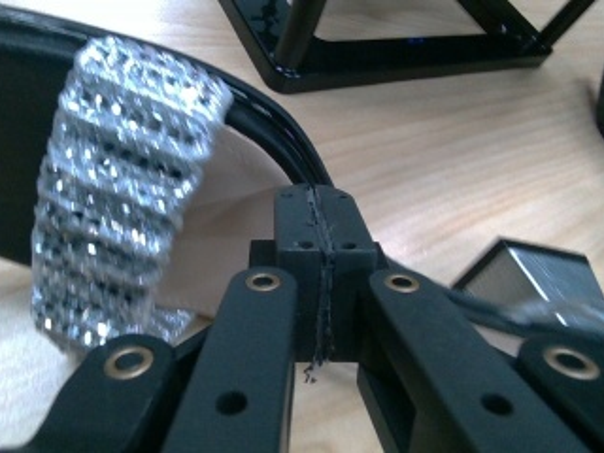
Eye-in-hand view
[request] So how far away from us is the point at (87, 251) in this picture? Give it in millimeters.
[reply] That's 85mm.
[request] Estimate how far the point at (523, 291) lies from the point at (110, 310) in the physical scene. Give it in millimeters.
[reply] Close to 137mm.
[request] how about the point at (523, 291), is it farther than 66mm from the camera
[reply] Yes.
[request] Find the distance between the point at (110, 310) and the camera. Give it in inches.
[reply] It's 3.6in away.
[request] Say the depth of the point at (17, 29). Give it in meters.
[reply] 0.080m.
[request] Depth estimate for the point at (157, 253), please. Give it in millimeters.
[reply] Looks like 85mm.
